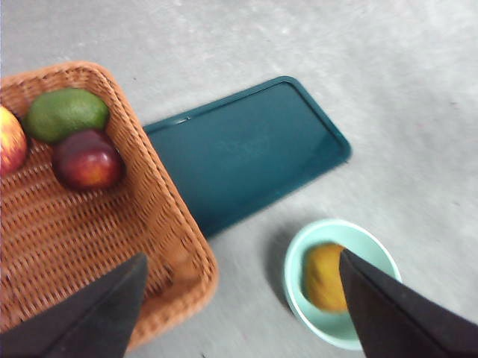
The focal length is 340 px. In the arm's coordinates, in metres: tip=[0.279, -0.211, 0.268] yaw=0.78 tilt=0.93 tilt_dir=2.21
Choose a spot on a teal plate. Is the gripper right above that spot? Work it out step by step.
Teal plate: pixel (246, 154)
Going straight down, the gripper lands at: (201, 344)
Error right in the picture ≈ 0.043 m
Error up in the picture ≈ 0.219 m
Picture right, in the arm's axes = (cos(yaw), sin(yaw)) = (cos(0.78), sin(0.78)) = (0.711, 0.703)
Picture up, in the arm's axes = (-sin(yaw), cos(yaw)) = (-0.703, 0.711)
Move = error right × picture right + error up × picture up = 0.043 × (0.711, 0.703) + 0.219 × (-0.703, 0.711) = (-0.123, 0.186) m
New position = tip + move = (0.279, -0.211) + (-0.123, 0.186) = (0.156, -0.025) m
Length of the move = √((-0.123)² + 0.186²) = 0.223 m
Lined up (within 0.02 m)? 0.223 ≥ 0.02, so no
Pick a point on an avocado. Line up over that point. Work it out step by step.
Avocado: pixel (66, 114)
Going straight down, the gripper lands at: (201, 344)
Error right in the picture ≈ -0.151 m
Error up in the picture ≈ 0.196 m
Picture right, in the arm's axes = (cos(yaw), sin(yaw)) = (cos(0.78), sin(0.78)) = (0.711, 0.703)
Picture up, in the arm's axes = (-sin(yaw), cos(yaw)) = (-0.703, 0.711)
Move = error right × picture right + error up × picture up = -0.151 × (0.711, 0.703) + 0.196 × (-0.703, 0.711) = (-0.245, 0.033) m
New position = tip + move = (0.279, -0.211) + (-0.245, 0.033) = (0.034, -0.178) m
Length of the move = √((-0.245)² + 0.033²) = 0.247 m
Lined up before moving (within 0.02 m)? 0.247 ≥ 0.02, so no
